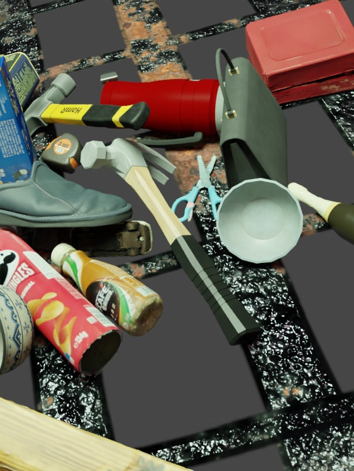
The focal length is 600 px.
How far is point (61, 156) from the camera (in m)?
0.930
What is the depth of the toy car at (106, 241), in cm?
81.5
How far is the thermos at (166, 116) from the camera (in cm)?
93.6
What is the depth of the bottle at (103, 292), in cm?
75.9
